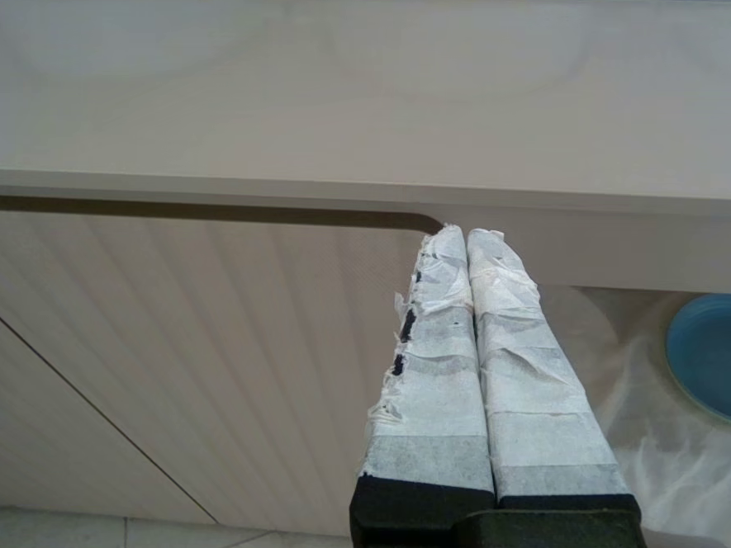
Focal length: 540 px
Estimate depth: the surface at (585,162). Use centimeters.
31.4 centimeters, roughly.
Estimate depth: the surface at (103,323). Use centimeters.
49.3 centimeters, roughly.
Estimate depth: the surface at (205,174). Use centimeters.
33.8 centimeters, roughly.
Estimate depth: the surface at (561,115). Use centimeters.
34.9 centimeters, roughly.
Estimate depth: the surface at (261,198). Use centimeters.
34.9 centimeters, roughly.
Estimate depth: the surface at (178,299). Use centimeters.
44.5 centimeters, roughly.
